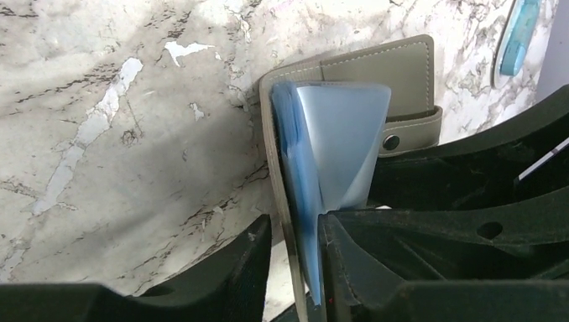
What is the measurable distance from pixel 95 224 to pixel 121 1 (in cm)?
8.1

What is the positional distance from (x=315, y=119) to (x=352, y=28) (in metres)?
0.093

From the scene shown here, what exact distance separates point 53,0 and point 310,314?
24.4 cm

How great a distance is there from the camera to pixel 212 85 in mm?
161

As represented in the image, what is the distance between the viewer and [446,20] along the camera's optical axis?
0.291m

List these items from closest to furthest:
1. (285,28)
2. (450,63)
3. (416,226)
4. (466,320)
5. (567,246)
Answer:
(466,320) < (567,246) < (416,226) < (285,28) < (450,63)

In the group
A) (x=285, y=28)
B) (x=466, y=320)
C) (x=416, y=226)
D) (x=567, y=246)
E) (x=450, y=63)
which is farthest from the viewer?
(x=450, y=63)

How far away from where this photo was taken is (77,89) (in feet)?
0.417

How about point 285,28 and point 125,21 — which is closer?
point 125,21

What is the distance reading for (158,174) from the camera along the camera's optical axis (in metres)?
0.155

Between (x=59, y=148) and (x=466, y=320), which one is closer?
(x=466, y=320)

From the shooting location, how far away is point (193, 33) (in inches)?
5.87

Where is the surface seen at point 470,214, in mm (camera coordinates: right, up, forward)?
(78, -22, 145)

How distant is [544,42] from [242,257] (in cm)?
62.7

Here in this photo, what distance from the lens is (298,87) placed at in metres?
0.148

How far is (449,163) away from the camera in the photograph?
17.9cm

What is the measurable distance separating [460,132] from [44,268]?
1.250 ft

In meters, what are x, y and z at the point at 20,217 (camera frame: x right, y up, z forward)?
(-0.087, -0.019, 0.126)

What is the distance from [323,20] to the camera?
196mm

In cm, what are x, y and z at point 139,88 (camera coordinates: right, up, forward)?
(-5.4, 2.7, 14.1)

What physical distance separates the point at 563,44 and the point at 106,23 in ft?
2.230

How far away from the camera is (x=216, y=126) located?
0.169 meters

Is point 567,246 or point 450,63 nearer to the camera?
point 567,246
